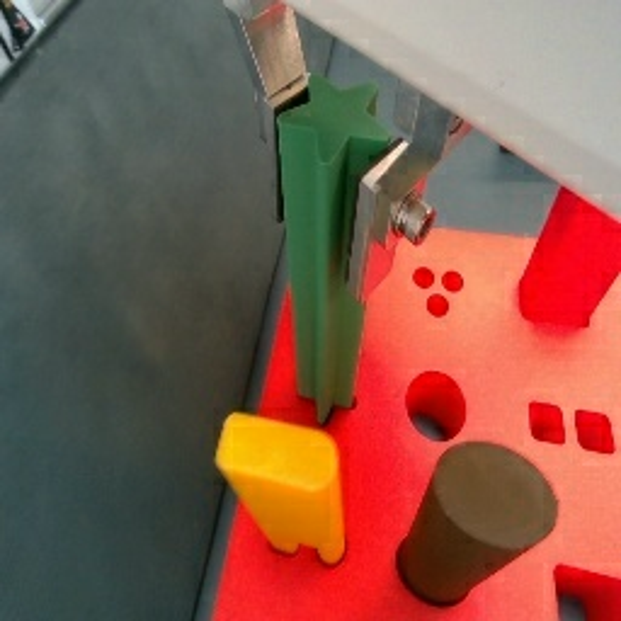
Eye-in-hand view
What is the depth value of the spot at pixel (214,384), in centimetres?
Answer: I'd say 28 cm.
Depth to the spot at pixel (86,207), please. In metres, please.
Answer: 0.25 m or so.
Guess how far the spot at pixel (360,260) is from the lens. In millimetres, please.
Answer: 131 mm from the camera.
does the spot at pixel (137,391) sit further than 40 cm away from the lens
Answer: no
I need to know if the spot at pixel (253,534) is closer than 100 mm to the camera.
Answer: no
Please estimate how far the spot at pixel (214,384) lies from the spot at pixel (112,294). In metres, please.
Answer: About 0.08 m, straight-line.
